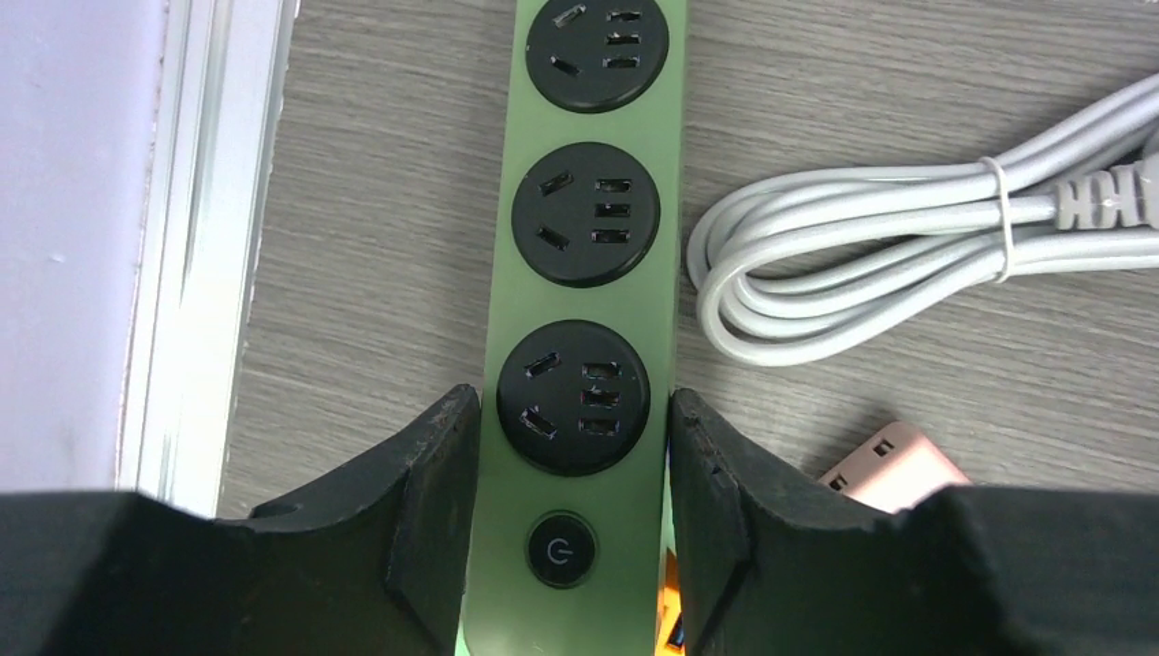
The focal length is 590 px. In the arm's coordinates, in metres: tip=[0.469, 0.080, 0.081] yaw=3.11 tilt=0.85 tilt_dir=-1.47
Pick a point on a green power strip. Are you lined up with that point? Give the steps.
Green power strip: pixel (584, 302)
Spot straight below the gripper: (569, 402)
Offset right in the picture ≈ 0.006 m
Offset up in the picture ≈ 0.025 m
Picture right, in the arm's axes = (cos(yaw), sin(yaw)) = (cos(3.11), sin(3.11)) = (-1.000, 0.032)
Picture up, in the arm's axes = (-sin(yaw), cos(yaw)) = (-0.032, -1.000)
Move = offset right · picture right + offset up · picture up = 0.006 · (-1.000, 0.032) + 0.025 · (-0.032, -1.000) = (-0.007, -0.025) m
New position = tip + move = (0.469, 0.080) + (-0.007, -0.025) = (0.462, 0.055) m
Length of the move = √((-0.007)² + (-0.025)²) = 0.026 m
Lined up (within 0.02 m)? 0.026 ≥ 0.02, so no
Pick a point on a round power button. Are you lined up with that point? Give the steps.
Round power button: pixel (554, 551)
Spot straight below the gripper: (569, 402)
Offset right in the picture ≈ 0.000 m
Offset up in the picture ≈ -0.030 m
Picture right, in the arm's axes = (cos(yaw), sin(yaw)) = (cos(3.11), sin(3.11)) = (-1.000, 0.032)
Picture up, in the arm's axes = (-sin(yaw), cos(yaw)) = (-0.032, -1.000)
Move = offset right · picture right + offset up · picture up = 0.000 · (-1.000, 0.032) + (-0.030) · (-0.032, -1.000) = (0.001, 0.030) m
New position = tip + move = (0.469, 0.080) + (0.001, 0.030) = (0.470, 0.110) m
Length of the move = √(0.001² + 0.030²) = 0.030 m
Lined up (within 0.02 m)? 0.030 ≥ 0.02, so no
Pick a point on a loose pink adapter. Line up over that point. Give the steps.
Loose pink adapter: pixel (891, 465)
Spot straight below the gripper: (569, 402)
Offset right in the picture ≈ 0.090 m
Offset up in the picture ≈ -0.022 m
Picture right, in the arm's axes = (cos(yaw), sin(yaw)) = (cos(3.11), sin(3.11)) = (-1.000, 0.032)
Picture up, in the arm's axes = (-sin(yaw), cos(yaw)) = (-0.032, -1.000)
Move = offset right · picture right + offset up · picture up = 0.090 · (-1.000, 0.032) + (-0.022) · (-0.032, -1.000) = (-0.089, 0.025) m
New position = tip + move = (0.469, 0.080) + (-0.089, 0.025) = (0.380, 0.105) m
Length of the move = √((-0.089)² + 0.025²) = 0.092 m
Lined up already (within 0.02 m)? 0.092 ≥ 0.02, so no
